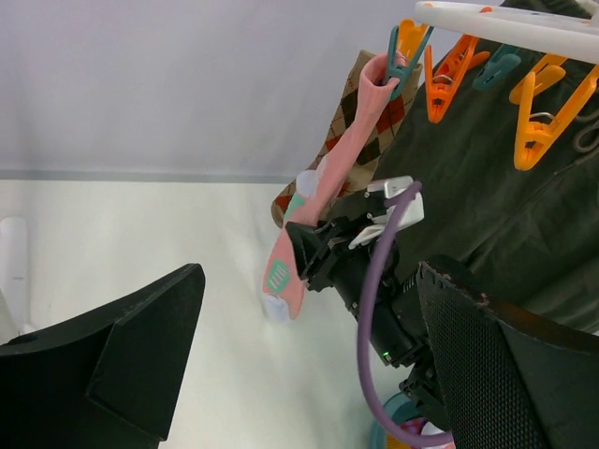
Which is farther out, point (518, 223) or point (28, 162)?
point (28, 162)
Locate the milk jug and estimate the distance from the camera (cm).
Milk jug not visible.
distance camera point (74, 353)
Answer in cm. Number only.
7.0
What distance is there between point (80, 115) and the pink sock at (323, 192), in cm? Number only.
40.1
